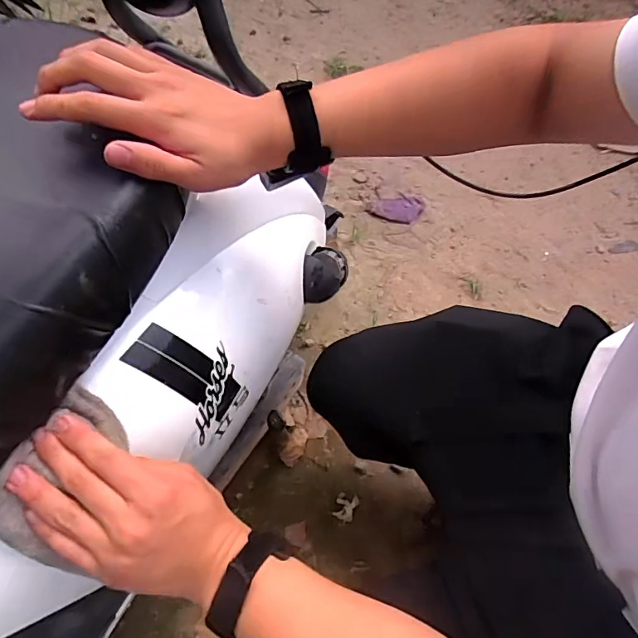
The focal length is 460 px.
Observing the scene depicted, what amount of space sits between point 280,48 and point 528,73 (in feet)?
4.224

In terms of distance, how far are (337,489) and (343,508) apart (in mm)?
32

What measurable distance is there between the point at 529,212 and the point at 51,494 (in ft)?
3.654

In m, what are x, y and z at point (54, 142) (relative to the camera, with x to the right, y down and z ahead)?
(-0.191, -0.129, 0.348)

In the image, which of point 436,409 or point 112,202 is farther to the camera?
point 436,409

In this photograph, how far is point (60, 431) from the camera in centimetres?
33.2

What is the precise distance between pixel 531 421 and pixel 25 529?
44.1cm

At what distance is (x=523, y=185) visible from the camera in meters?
1.138

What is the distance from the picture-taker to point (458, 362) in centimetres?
53.8

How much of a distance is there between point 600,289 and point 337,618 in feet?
3.145

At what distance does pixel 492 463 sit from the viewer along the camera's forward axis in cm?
46.0

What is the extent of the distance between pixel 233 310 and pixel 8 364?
0.197 m

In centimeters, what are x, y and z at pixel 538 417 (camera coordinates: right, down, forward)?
(22.9, 10.2, 47.2)

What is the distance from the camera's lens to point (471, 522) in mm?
441

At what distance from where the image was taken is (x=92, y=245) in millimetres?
308

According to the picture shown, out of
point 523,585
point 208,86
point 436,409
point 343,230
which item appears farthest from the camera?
point 343,230

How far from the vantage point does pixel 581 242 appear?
107.0cm

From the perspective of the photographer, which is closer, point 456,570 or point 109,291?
point 109,291

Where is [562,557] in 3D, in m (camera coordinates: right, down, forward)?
(0.222, 0.215, 0.415)

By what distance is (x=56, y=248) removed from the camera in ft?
0.988

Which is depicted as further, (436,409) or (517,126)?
(436,409)

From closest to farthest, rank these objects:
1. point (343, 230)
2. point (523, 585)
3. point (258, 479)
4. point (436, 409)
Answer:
1. point (523, 585)
2. point (436, 409)
3. point (258, 479)
4. point (343, 230)

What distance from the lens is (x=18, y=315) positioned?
0.288 meters
